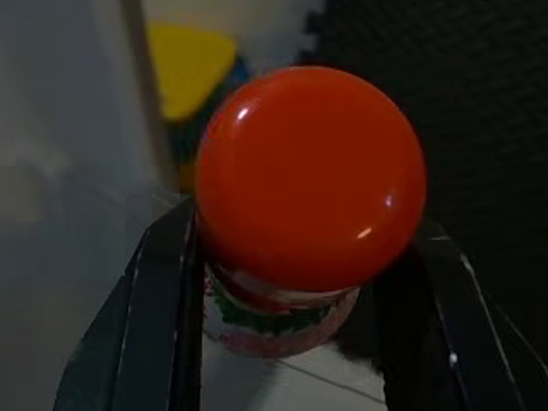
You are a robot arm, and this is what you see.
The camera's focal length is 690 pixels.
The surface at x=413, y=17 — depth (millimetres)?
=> roughly 878 millimetres
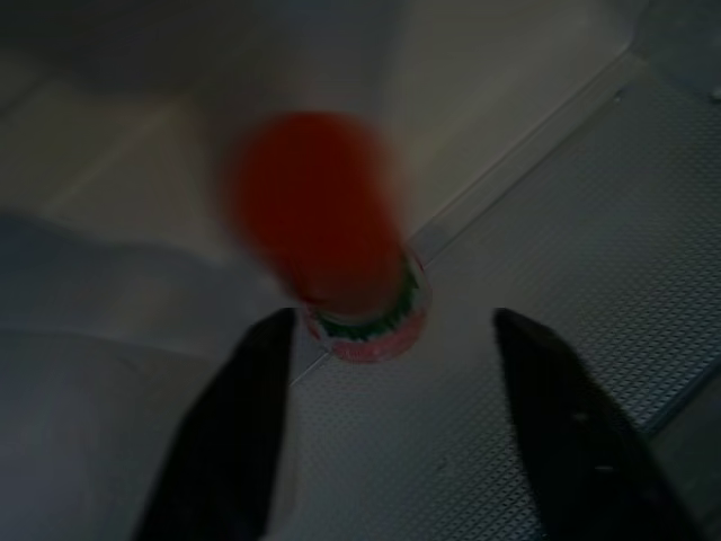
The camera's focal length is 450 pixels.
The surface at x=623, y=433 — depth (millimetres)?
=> roughly 70 millimetres
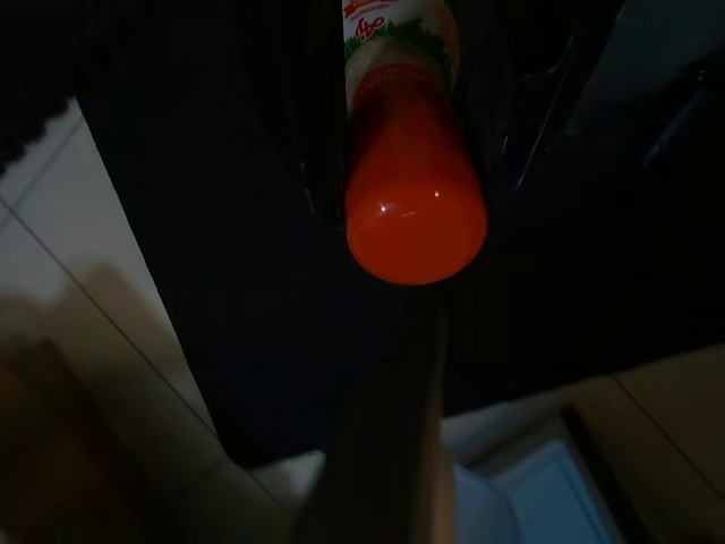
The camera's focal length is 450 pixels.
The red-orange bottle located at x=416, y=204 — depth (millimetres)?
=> roughly 69 millimetres
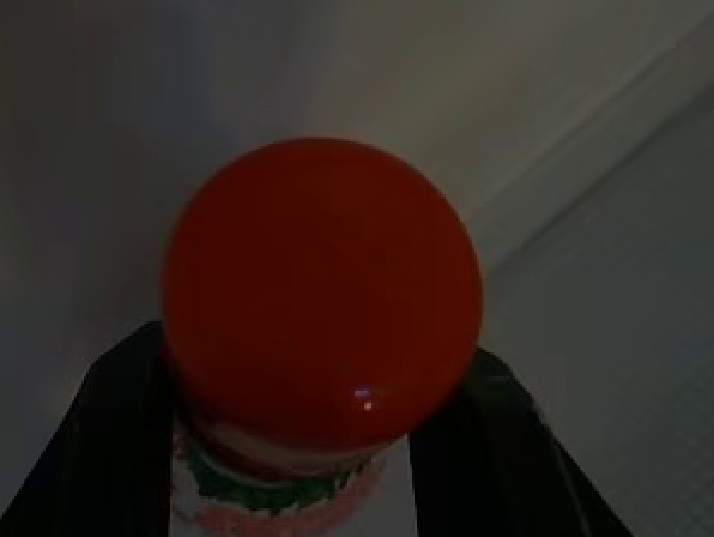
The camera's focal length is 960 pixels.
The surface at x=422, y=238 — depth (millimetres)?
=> roughly 82 millimetres
